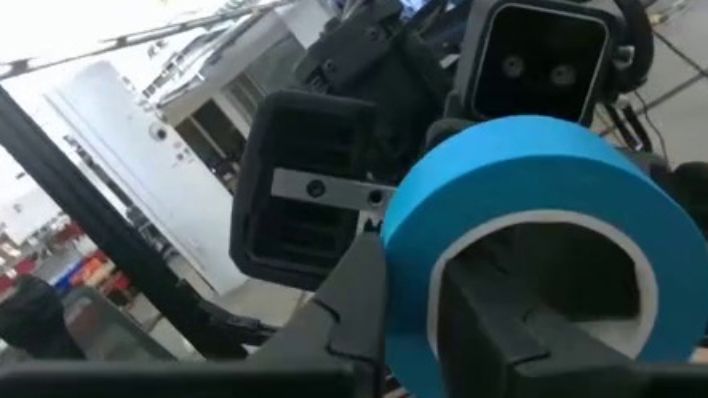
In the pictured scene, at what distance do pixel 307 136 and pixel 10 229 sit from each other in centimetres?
395.5

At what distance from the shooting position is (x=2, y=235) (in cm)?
340.4

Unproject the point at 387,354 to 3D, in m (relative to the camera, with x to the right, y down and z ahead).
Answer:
(0.007, 0.030, 0.103)

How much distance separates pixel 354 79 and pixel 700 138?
242.9 centimetres

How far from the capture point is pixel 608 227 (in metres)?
0.093

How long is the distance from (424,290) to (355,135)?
0.085 meters

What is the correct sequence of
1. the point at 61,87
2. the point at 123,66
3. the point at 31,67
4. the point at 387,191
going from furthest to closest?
the point at 123,66, the point at 61,87, the point at 31,67, the point at 387,191

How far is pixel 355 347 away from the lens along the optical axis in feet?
0.208

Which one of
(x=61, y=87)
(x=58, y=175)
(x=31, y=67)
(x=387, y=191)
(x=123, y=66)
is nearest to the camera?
(x=387, y=191)

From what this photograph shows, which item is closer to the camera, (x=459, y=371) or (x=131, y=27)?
(x=459, y=371)

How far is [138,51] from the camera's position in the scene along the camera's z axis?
3.503 meters

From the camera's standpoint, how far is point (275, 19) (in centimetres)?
398.6

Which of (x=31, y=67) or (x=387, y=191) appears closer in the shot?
(x=387, y=191)

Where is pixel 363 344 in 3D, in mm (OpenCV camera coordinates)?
(1, 18, 65)

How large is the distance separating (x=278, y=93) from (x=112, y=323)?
1597 mm

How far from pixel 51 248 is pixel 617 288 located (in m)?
4.019

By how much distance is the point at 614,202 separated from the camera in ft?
0.297

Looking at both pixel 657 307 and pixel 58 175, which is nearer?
pixel 657 307

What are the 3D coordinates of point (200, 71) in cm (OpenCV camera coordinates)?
(-112.0, -93.6, 376.5)

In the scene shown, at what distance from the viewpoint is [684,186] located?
17.7cm

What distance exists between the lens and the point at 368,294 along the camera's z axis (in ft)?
0.258

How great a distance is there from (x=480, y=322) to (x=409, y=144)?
0.186 metres

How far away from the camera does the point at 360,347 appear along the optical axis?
6.4cm
